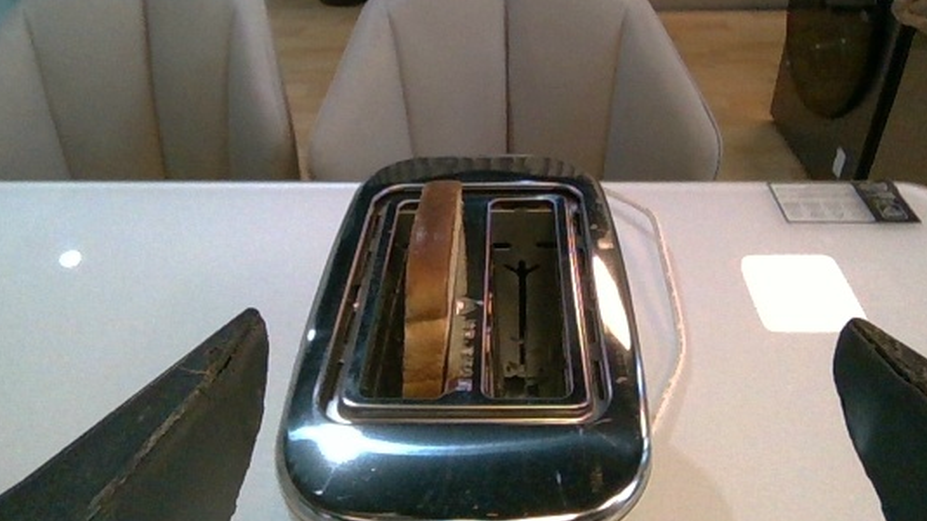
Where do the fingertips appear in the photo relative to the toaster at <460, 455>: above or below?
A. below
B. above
B. above
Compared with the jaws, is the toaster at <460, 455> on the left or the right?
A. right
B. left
B. left
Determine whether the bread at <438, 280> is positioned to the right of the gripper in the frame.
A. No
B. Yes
A. No
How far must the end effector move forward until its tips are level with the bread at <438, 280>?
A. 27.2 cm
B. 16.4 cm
B. 16.4 cm
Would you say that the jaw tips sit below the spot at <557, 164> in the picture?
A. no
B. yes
B. yes
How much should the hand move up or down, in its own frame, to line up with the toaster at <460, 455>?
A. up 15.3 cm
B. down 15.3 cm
B. down 15.3 cm
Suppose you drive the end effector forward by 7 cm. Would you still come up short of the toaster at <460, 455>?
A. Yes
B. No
A. Yes
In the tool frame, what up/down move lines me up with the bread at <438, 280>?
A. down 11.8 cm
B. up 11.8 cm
A. down 11.8 cm
